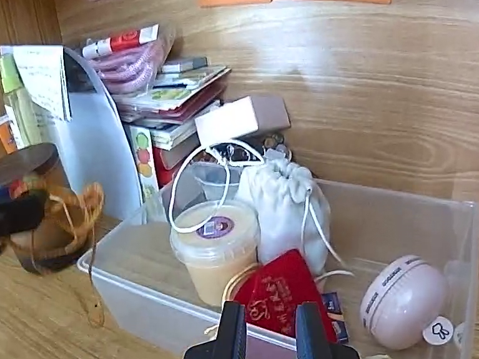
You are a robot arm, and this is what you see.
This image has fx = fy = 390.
[request] What should the robot do to move the red pouch at pixel x=282, y=298 to where the lidded cup at pixel x=214, y=242 is? Give the distances along the camera's left/right, up/down and forward/back.
[reply] 4.8 cm to the left, then 3.7 cm up, then 1.4 cm forward
[request] Which side of the image would the pink case at pixel x=404, y=301 move toward on its way to the white pouch at pixel x=285, y=205, the left or the right?
[reply] left
[request] I need to know whether the lidded cup is too wide for fingers that open to 10 cm. Is it? (Y/N)
[reply] N
[request] Quick one: in the image, is the white pouch at pixel x=285, y=205 down or up from the red pouch at pixel x=282, y=298?
[reply] up
